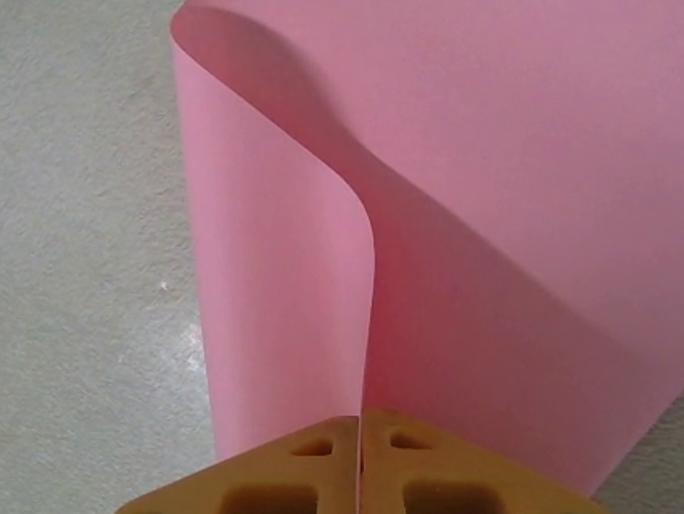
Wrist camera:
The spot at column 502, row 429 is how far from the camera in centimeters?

approximately 9.3 cm

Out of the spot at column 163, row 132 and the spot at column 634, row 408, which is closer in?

the spot at column 634, row 408

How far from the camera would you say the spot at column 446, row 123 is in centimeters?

approximately 9.5 cm

